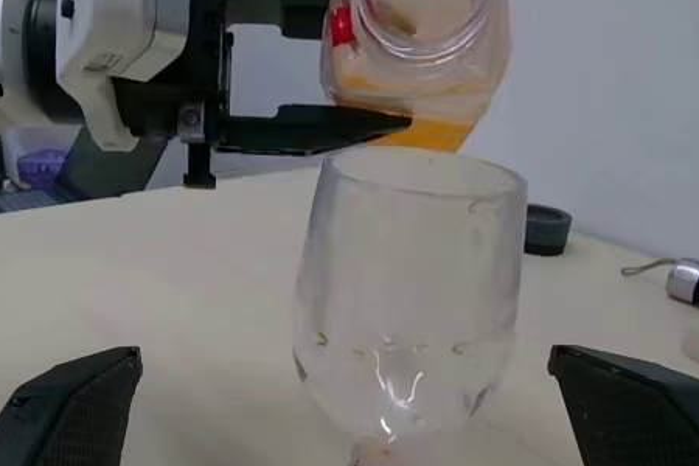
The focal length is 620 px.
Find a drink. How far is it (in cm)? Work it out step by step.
Location: (417, 104)
Edge pixels: (323, 43), (510, 43)
Apparent span = 510 - 323 = 187 px
Actual span: about 6.2 cm
Distance from the camera = focal length * actual span / apparent span = 620 * 6.2 / 187 = 20.6 cm
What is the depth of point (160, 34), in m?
0.170
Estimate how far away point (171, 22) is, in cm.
16.9
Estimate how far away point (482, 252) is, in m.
0.166
